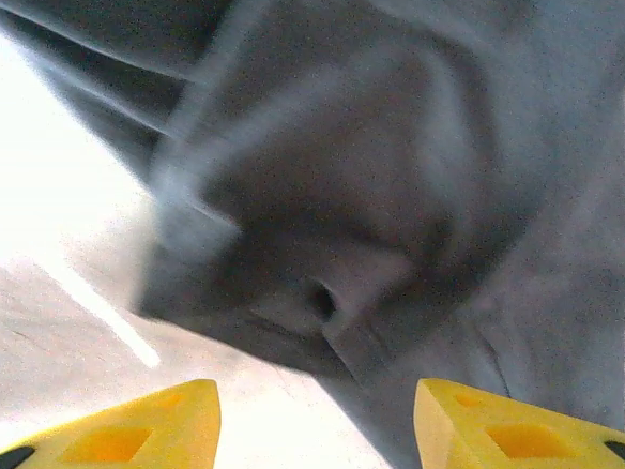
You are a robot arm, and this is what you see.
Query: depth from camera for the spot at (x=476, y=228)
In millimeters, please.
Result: about 232 millimeters
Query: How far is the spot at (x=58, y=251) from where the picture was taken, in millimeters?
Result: about 162 millimeters
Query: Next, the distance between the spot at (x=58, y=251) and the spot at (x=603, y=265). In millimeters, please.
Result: about 338 millimeters
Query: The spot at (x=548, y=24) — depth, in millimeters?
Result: about 195 millimeters
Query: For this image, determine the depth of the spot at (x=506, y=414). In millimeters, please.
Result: about 71 millimeters
